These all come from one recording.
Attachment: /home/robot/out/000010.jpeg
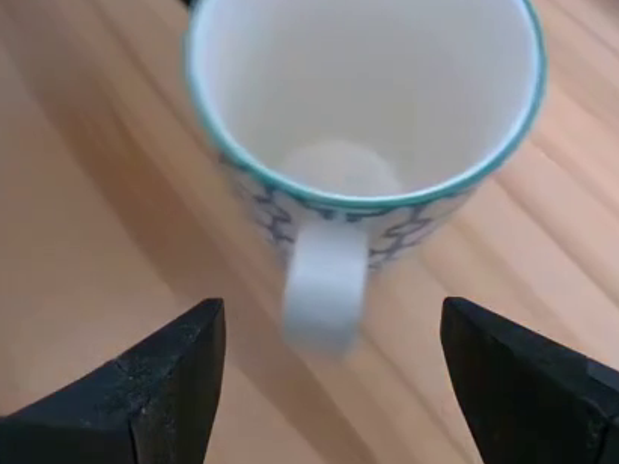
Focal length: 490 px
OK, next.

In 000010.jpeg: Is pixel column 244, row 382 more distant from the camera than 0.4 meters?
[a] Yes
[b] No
[b] No
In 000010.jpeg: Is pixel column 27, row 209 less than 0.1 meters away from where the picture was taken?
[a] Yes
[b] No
[b] No
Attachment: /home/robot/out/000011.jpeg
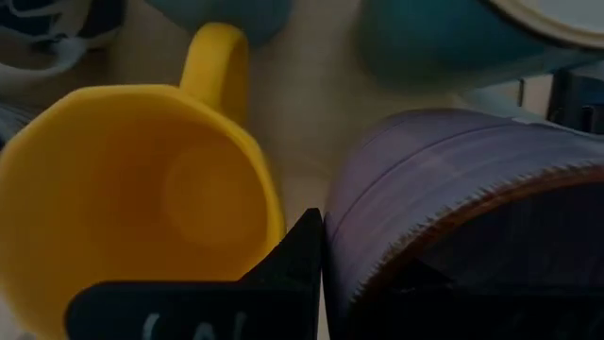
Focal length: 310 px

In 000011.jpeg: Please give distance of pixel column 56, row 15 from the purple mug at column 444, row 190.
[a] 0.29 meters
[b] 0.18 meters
[b] 0.18 meters
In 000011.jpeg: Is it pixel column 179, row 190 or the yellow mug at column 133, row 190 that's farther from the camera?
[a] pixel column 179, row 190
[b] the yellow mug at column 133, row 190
[a] pixel column 179, row 190
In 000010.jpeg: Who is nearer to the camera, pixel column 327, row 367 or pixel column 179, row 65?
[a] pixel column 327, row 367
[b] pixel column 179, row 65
[a] pixel column 327, row 367
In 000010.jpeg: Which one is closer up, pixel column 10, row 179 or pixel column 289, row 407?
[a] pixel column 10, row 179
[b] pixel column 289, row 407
[b] pixel column 289, row 407
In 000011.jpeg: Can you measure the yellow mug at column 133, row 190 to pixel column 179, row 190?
0.03 meters.
